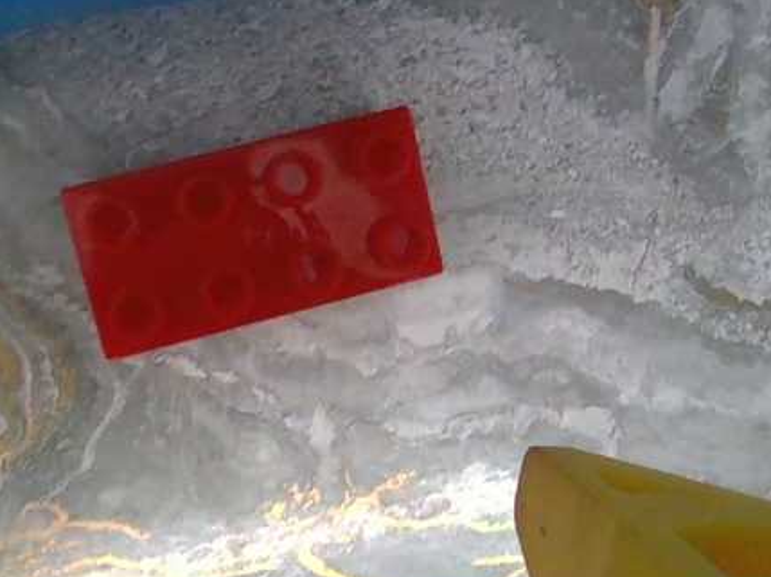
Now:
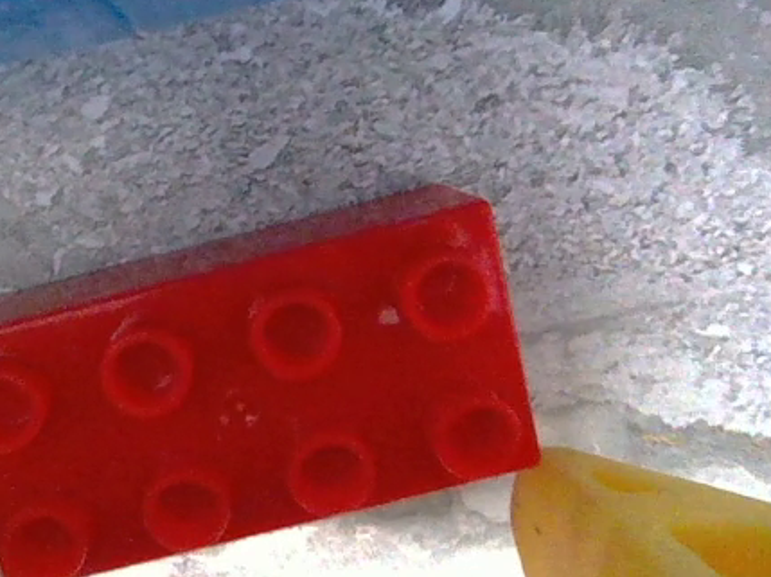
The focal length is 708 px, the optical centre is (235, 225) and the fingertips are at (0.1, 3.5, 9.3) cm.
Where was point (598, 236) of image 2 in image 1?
[480, 150]
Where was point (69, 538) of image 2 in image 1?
[152, 311]
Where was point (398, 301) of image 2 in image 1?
[356, 160]
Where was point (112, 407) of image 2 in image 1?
[184, 221]
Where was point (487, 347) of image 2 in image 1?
[408, 189]
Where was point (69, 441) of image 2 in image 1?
[153, 248]
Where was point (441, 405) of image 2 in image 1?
[381, 227]
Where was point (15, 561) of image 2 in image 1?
[115, 330]
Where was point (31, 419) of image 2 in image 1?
[130, 231]
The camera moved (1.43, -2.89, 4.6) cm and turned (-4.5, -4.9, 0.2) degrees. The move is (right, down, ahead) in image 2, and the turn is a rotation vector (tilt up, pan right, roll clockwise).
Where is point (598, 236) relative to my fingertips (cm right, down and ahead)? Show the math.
Same point in image 1: (480, 150)
Lens distortion: small
Corrected for the turn = (480, 150) rotated by (4.5, 4.9, -0.2) degrees = (553, 89)
Parallax in y = 89 - 236 = -147 px
Pixels from centre = 89 - 225 = -136 px
Depth = (focal length · move down - pixels from centre · move ahead) / parallax = (708 · (-2.89) - (-136) · 4.6) / (-147) = (-2046.12 - (-625.6)) / (-147) = -1420.52 / (-147) = 9.7 cm
Right of the camera = (x - centre x) · depth / focal length = (598 - 235) · 9.7 / 708 = 5.0 cm
Down from the camera = (y - centre y) · depth / focal length = (236 - 225) · 9.7 / 708 = 0.2 cm
Offset = (right, down, depth) - fingertips = (5.0, 0.2, 9.7) - (0.1, 3.5, 9.3) = (4.9, -3.3, 0.4) cm
Would closing now pinch that exact spot? no
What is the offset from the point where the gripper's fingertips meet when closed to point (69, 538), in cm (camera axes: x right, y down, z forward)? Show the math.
Same point in image 1: (152, 311)
Lens distortion: small
Corrected for the turn = (152, 311) rotated by (4.5, 4.9, -0.2) degrees = (213, 255)
Parallax in y = 255 - 538 = -283 px
Pixels from centre = 255 - 225 = 30 px
Depth = (focal length · move down - pixels from centre · move ahead) / parallax = (708 · (-2.89) - 30 · 4.6) / (-283) = (-2046.12 - 138) / (-283) = -2184.12 / (-283) = 7.7 cm
Right of the camera = (x - centre x) · depth / focal length = (69 - 235) · 7.7 / 708 = -1.8 cm
Down from the camera = (y - centre y) · depth / focal length = (538 - 225) · 7.7 / 708 = 3.4 cm
Offset = (right, down, depth) - fingertips = (-1.8, 3.4, 7.7) - (0.1, 3.5, 9.3) = (-1.9, -0.1, -1.6) cm
Would closing now pinch that exact spot? yes
